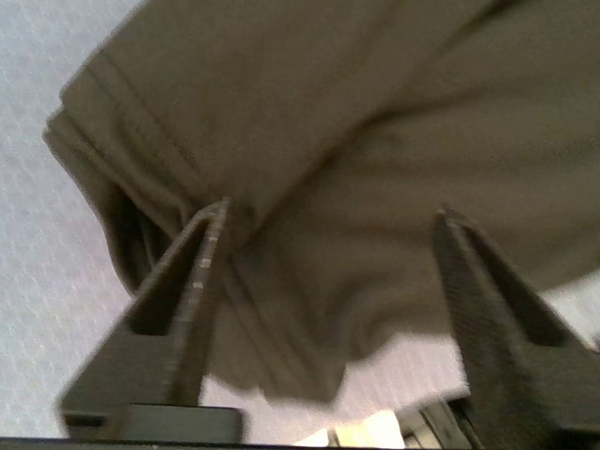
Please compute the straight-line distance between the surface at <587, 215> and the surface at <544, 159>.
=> 3.3 centimetres
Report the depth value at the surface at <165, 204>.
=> 15.4 centimetres
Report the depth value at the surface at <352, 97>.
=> 15.6 centimetres
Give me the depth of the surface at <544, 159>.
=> 16.8 centimetres
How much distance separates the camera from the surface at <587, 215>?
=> 17.5 centimetres
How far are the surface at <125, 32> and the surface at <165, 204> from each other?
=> 6.4 centimetres
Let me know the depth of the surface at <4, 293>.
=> 17.7 centimetres
